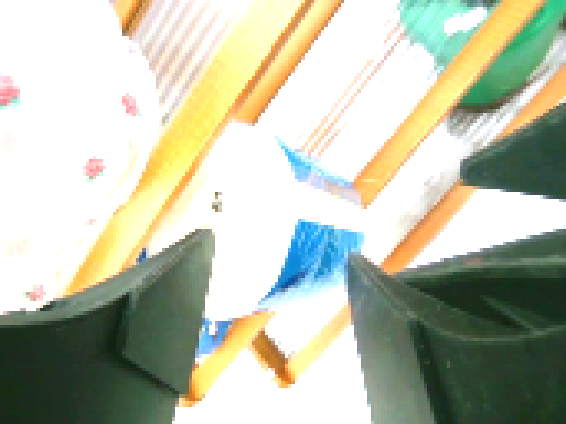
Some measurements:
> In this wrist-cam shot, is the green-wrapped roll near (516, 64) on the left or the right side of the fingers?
right
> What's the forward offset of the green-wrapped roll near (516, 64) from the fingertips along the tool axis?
7.5 inches
